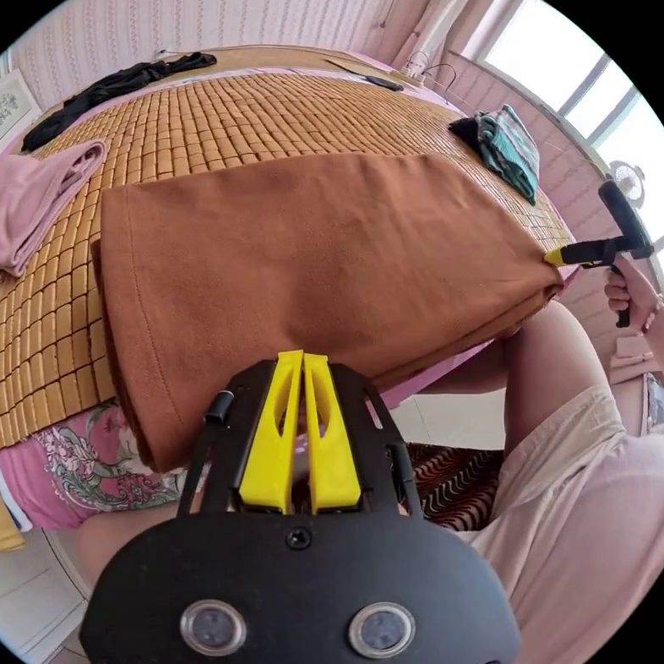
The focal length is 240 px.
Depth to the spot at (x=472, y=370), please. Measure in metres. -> 0.517
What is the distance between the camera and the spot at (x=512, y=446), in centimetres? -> 26.5
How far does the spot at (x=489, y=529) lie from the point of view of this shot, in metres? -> 0.164
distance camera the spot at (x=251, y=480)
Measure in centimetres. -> 5.9
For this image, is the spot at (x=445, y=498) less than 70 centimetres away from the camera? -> yep
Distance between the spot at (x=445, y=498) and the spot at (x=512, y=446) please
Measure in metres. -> 0.125
